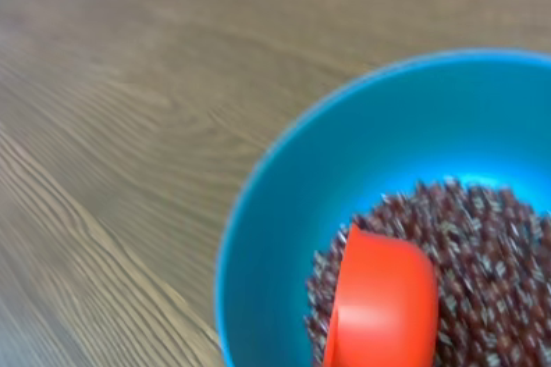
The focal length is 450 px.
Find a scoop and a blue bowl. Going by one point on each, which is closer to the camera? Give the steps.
Scoop: at (383, 325), depth ≈ 11.5 cm
Blue bowl: at (509, 118), depth ≈ 19.3 cm
Depths: 11.5 < 19.3
Closer: scoop
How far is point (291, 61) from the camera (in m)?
0.381
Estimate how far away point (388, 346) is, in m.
0.115
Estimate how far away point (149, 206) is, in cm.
35.9
